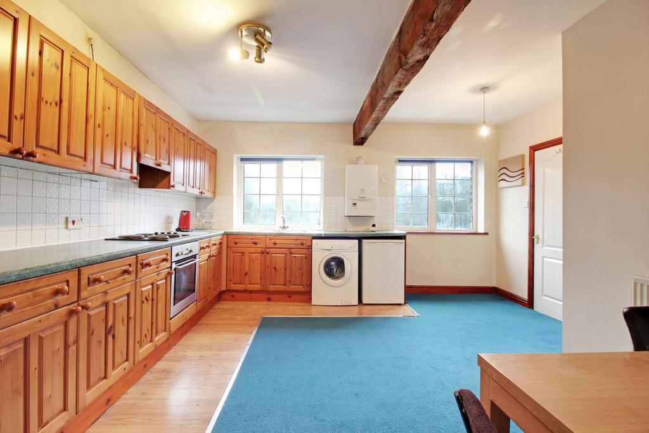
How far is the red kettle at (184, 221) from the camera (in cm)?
356.8
